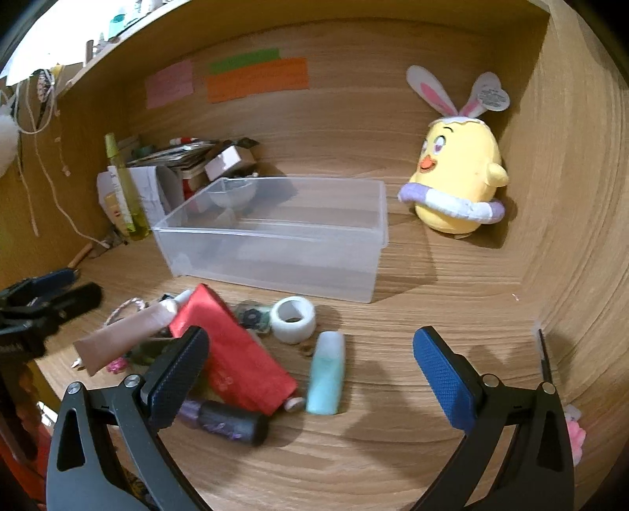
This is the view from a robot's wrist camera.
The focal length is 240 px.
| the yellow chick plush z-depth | 250 mm |
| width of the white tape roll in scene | 38 mm |
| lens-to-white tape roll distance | 216 mm |
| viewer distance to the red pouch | 164 mm |
